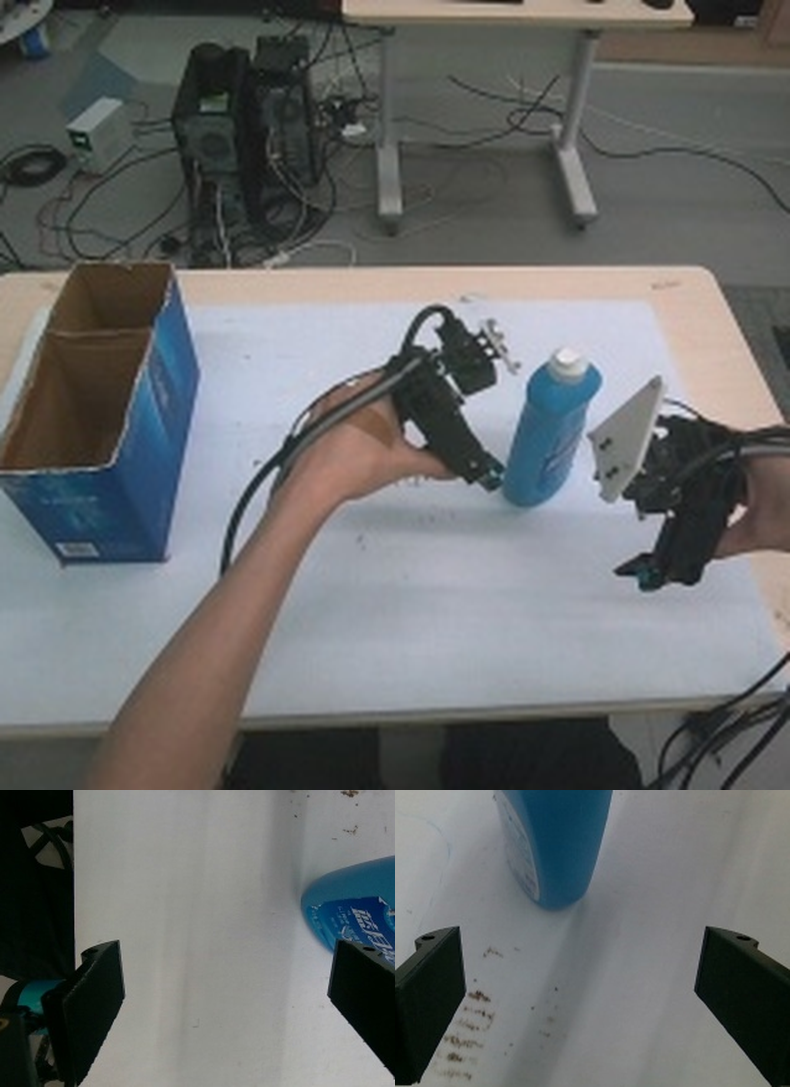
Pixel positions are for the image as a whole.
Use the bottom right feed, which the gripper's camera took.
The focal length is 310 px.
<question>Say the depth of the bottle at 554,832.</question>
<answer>Roughly 133 mm from the viewpoint.</answer>
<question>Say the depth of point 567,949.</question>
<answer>Roughly 230 mm from the viewpoint.</answer>
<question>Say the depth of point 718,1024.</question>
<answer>Roughly 235 mm from the viewpoint.</answer>
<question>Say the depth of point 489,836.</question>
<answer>Roughly 238 mm from the viewpoint.</answer>
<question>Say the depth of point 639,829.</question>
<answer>Roughly 255 mm from the viewpoint.</answer>
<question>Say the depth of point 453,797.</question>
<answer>Roughly 240 mm from the viewpoint.</answer>
